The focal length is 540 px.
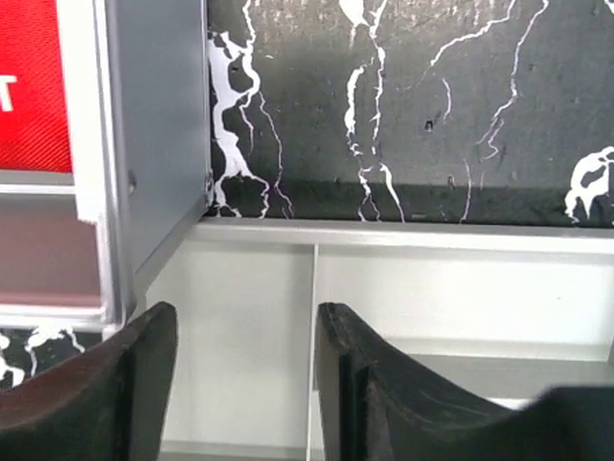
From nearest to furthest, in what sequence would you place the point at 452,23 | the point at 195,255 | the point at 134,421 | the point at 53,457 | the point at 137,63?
the point at 53,457 < the point at 134,421 < the point at 137,63 < the point at 452,23 < the point at 195,255

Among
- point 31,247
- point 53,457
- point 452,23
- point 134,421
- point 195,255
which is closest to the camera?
point 53,457

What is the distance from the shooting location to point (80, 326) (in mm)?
119

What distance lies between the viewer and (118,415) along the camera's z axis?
0.08m

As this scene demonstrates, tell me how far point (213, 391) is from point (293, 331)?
53mm

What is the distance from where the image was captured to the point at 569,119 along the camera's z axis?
0.22m

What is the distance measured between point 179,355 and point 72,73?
0.17 meters

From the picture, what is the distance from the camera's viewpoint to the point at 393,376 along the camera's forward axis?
0.09 metres

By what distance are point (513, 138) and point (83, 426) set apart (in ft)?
0.67

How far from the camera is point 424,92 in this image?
0.22m

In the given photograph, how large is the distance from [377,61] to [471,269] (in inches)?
3.88

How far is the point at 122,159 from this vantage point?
0.12 metres

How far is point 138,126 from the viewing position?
13.1cm

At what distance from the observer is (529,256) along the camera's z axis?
240mm

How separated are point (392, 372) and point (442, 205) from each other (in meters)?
0.15

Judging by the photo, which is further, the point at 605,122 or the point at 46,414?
the point at 605,122

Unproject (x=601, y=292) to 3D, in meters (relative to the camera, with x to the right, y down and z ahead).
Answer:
(0.131, 0.028, 0.244)

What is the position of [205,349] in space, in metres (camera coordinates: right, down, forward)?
(-0.050, 0.058, 0.255)

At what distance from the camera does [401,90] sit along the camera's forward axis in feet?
0.72

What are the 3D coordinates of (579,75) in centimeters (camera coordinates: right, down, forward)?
(10.7, -6.1, 21.8)

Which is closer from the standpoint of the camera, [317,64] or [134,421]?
[134,421]

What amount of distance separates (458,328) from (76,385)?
20.0 cm

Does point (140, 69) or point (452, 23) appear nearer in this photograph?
point (140, 69)
